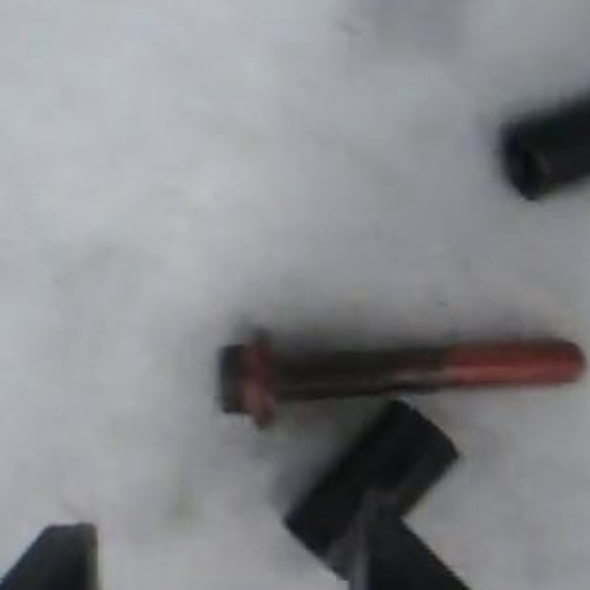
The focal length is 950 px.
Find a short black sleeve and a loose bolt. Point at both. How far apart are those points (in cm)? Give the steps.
Short black sleeve: pixel (375, 481), depth ≈ 19.8 cm
Loose bolt: pixel (396, 368), depth ≈ 20.5 cm
Difference across the image ≈ 2.4 cm
Depth difference = 20.5 - 19.8 = 0.7 cm
Straight-line distance = sqrt(difference across the image^2 + depth difference^2) = sqrt(2.4^2 + 0.7^2) = 2.5 cm
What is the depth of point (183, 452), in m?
0.202
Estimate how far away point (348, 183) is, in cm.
21.2
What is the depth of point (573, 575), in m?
0.208
